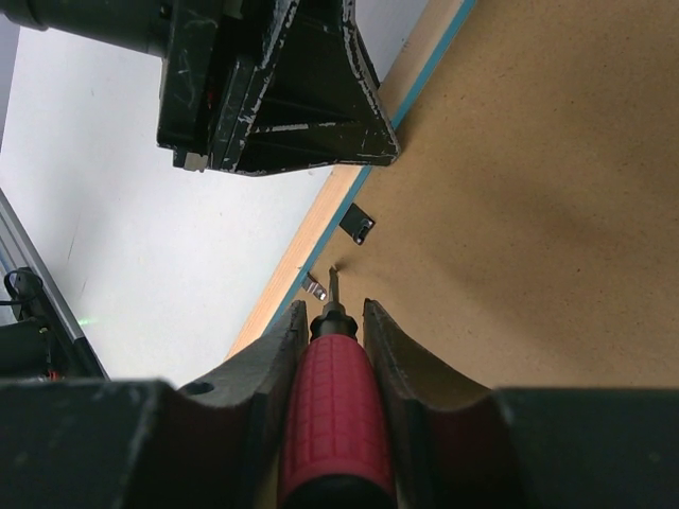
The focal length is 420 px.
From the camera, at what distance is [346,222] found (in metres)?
0.22

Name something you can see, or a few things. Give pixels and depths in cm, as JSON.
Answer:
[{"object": "screwdriver", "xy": [334, 415], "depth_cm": 8.3}, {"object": "brown back panel", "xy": [530, 212], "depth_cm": 16.4}, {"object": "black turn clip", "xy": [361, 225], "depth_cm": 21.0}]

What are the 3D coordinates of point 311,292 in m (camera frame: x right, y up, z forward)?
(-0.016, -0.018, 0.234)

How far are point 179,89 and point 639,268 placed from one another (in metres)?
0.16

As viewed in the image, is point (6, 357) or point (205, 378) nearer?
point (205, 378)

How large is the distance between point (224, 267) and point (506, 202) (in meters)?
0.19

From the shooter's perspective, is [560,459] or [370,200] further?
[370,200]

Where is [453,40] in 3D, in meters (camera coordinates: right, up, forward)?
(0.047, 0.092, 0.173)

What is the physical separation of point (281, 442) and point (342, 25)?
4.13 inches

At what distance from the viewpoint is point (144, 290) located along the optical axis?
35.2 centimetres

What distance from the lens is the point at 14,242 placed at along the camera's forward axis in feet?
1.67

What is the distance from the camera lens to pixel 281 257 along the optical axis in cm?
23.6

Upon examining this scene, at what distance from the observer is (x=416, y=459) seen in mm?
57

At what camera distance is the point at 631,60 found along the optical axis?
14.0 cm

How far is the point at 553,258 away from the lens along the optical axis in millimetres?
161

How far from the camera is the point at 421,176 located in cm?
18.9

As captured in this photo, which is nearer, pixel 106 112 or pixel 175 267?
pixel 175 267

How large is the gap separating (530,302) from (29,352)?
1.588ft
